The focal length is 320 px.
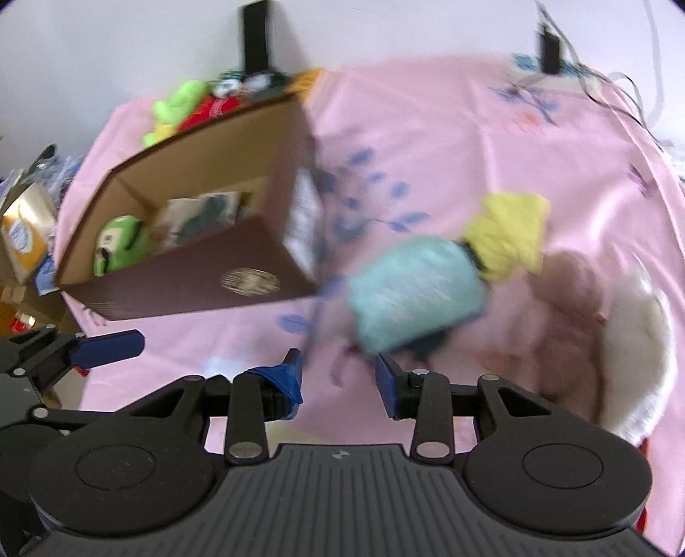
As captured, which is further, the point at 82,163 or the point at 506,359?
the point at 82,163

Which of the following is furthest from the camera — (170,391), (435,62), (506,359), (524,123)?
(435,62)

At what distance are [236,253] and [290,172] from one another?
8.3 cm

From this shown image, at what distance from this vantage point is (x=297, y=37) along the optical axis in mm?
504

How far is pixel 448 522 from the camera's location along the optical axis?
3.7cm

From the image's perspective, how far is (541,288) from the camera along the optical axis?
7.40 inches

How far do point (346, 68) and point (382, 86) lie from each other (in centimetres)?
13.2

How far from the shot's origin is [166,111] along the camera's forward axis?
51.1 cm

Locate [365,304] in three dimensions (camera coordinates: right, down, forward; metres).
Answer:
(0.017, 0.019, 0.238)

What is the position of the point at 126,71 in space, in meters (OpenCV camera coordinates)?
(-0.576, -0.551, 0.559)

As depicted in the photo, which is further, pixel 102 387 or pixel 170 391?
pixel 102 387

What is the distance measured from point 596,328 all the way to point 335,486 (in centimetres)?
21.4

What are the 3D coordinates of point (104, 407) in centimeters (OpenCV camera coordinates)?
(-29.5, 15.9, 28.8)

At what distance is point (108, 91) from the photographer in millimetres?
609

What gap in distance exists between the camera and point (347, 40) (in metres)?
0.50

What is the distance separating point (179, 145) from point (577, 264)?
0.45m

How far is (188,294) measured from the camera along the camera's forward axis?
275 mm

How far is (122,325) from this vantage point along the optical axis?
13.51 inches

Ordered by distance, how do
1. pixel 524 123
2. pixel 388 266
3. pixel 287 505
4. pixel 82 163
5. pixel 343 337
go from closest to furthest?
1. pixel 287 505
2. pixel 388 266
3. pixel 343 337
4. pixel 524 123
5. pixel 82 163

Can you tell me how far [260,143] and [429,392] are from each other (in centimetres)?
37.0

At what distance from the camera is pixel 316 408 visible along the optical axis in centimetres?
23.7

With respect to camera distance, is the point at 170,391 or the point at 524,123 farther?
the point at 524,123

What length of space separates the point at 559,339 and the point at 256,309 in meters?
0.26
